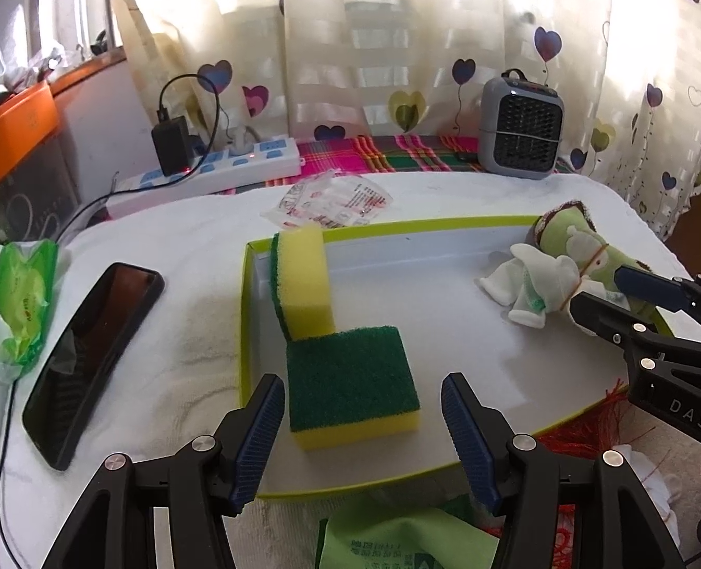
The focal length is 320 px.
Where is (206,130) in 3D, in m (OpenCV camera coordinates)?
(-0.206, -0.220, 0.387)

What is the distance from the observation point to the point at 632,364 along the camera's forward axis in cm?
9.3

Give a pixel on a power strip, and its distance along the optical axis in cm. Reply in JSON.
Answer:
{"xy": [217, 167], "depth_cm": 34.0}

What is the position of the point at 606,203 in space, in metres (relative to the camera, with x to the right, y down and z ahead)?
(0.353, -0.117, 0.330)

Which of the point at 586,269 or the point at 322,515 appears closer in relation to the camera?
the point at 322,515

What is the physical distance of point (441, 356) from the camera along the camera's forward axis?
17.5cm

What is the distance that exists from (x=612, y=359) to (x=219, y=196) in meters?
0.386

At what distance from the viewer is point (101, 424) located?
14.1 centimetres

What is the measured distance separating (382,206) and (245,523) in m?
0.256

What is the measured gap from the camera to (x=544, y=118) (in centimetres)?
30.7

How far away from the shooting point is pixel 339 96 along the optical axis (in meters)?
0.391

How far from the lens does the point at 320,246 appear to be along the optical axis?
16.8cm

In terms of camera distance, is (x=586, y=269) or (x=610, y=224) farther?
(x=610, y=224)

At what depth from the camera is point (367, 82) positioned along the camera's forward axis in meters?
0.385

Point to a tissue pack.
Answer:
[19, 302]

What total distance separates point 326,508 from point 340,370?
68mm

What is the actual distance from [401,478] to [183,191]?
357mm

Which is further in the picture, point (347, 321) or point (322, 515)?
point (347, 321)

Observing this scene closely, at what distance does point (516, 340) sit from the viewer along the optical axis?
0.181m

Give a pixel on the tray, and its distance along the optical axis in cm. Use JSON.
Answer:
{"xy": [467, 339], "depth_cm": 18.3}

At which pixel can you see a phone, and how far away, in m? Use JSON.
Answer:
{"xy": [97, 359], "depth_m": 0.157}

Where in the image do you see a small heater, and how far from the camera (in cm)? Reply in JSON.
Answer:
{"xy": [521, 125], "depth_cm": 32.0}

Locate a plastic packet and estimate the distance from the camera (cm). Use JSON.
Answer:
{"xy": [331, 200], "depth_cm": 27.6}
